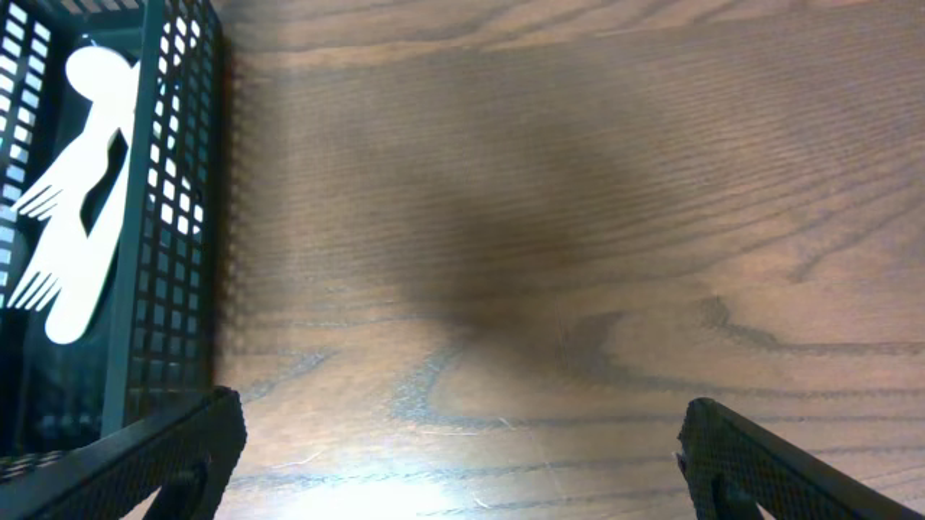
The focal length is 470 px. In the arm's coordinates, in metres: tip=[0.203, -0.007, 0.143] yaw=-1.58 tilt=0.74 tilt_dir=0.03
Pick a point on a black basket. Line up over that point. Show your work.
Black basket: pixel (81, 387)
Spot straight below the gripper: (469, 416)
Gap right in the picture ≈ -0.210 m
Gap up in the picture ≈ 0.012 m
Picture right, in the arm's axes = (cos(yaw), sin(yaw)) = (cos(-1.58), sin(-1.58)) = (-0.009, -1.000)
Picture up, in the arm's axes = (-sin(yaw), cos(yaw)) = (1.000, -0.009)
Move = gap right × picture right + gap up × picture up = -0.210 × (-0.009, -1.000) + 0.012 × (1.000, -0.009) = (0.014, 0.210) m
Target = tip + move = (0.203, -0.007) + (0.014, 0.210) = (0.217, 0.203) m
Length of the move = √(0.014² + 0.210²) = 0.210 m
Lined up before the move (within 0.02 m)? 0.210 ≥ 0.02, so no
